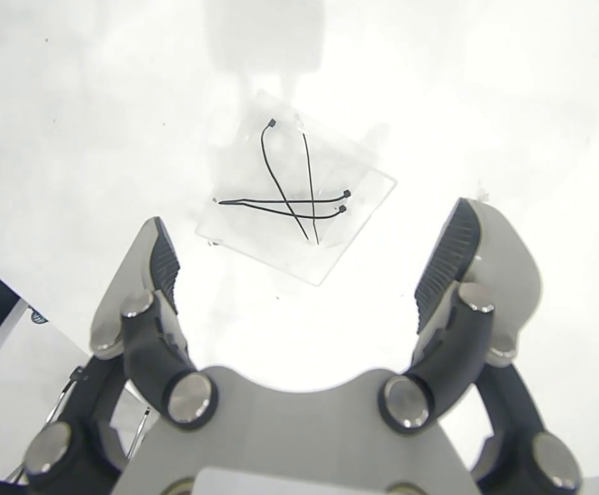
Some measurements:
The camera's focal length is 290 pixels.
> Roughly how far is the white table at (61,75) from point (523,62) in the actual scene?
0.285 metres
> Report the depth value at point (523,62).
0.149 metres
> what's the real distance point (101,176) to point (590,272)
0.390 metres
